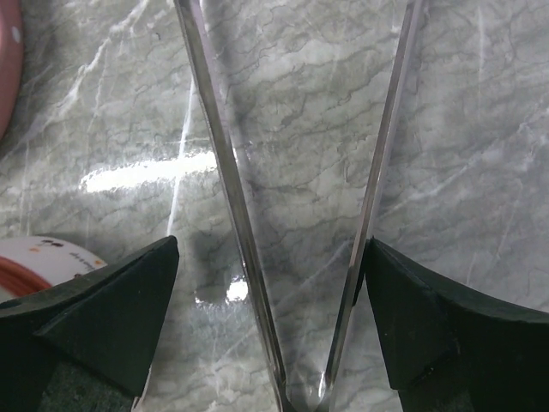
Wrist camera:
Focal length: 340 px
What's the spacing between the jaw tips and the metal rail @ column 199, row 47?
Answer: 9.5 cm
How much left-right adjustment before the fingers are lined up with the pink dotted plate @ column 14, row 64?
Answer: left: 11.5 cm
How much does the wrist need to advance for the fingertips to be even with the pink dotted plate @ column 14, row 64?
Answer: 6.2 cm
